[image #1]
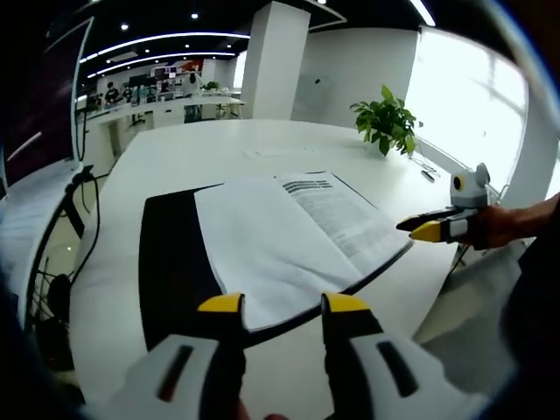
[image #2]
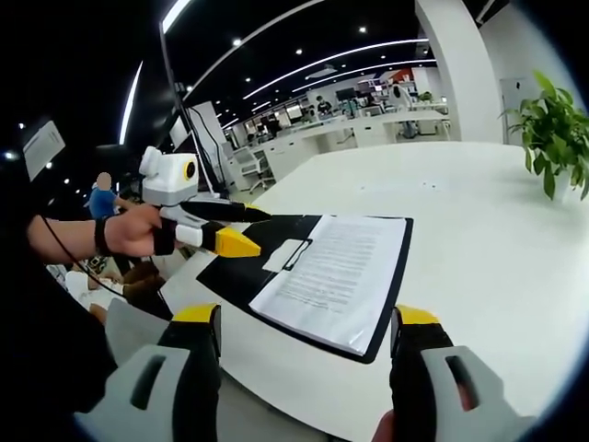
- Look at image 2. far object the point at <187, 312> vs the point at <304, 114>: the point at <304, 114>
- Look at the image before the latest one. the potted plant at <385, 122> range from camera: 29.2 in
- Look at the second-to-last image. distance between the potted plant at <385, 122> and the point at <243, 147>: 27.5 in
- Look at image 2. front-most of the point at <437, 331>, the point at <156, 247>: the point at <437, 331>
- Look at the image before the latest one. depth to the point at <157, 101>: 84.8 in
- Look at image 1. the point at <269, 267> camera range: 9.4 in
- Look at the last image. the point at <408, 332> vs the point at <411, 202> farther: the point at <411, 202>
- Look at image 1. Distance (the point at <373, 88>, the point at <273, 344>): 120.4 in
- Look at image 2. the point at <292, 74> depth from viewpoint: 165.4 in
